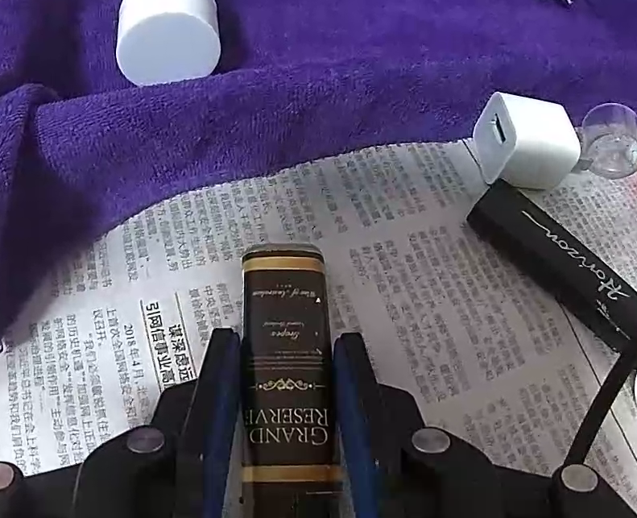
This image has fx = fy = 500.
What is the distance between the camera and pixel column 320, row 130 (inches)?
It's about 5.8 inches away.
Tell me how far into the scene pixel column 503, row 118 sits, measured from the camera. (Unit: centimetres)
Roughly 15.3 centimetres.
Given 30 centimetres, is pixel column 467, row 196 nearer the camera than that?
Yes.
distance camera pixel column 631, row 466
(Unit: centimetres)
The camera is 12.1 centimetres from pixel column 631, row 466.
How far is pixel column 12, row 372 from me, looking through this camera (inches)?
Close to 4.5 inches.
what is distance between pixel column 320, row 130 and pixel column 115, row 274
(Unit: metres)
It's about 0.075 metres.
